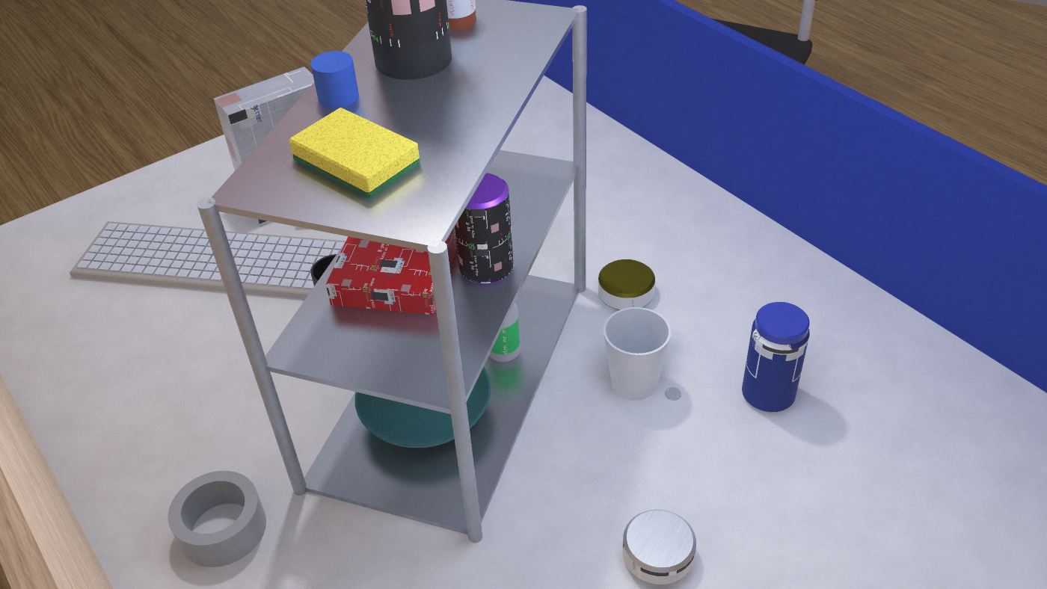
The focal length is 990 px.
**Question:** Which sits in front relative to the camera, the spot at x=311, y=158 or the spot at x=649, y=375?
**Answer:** The spot at x=311, y=158 is closer to the camera.

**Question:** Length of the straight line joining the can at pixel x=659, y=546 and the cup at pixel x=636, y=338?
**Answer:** Looks like 32 cm.

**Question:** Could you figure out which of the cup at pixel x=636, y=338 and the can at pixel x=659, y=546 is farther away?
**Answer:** The cup is the more distant one.

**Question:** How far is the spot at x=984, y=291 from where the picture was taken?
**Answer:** It's 134 cm away.

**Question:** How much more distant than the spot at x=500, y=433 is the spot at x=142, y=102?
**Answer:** 203 cm, approximately.

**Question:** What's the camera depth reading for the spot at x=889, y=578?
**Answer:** The depth is 114 cm.

